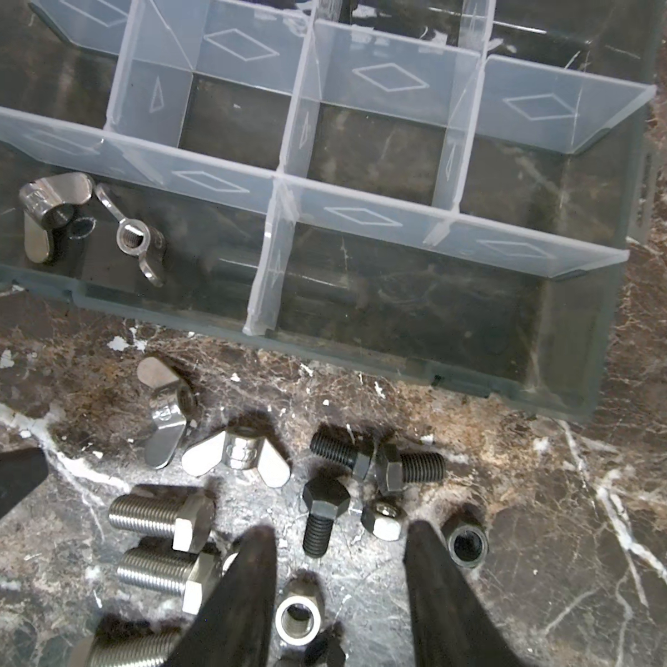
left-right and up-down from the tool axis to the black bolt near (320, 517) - 1.1 centimetres to the left and 7.5 centimetres down
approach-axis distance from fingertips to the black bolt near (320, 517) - 6.7 centimetres
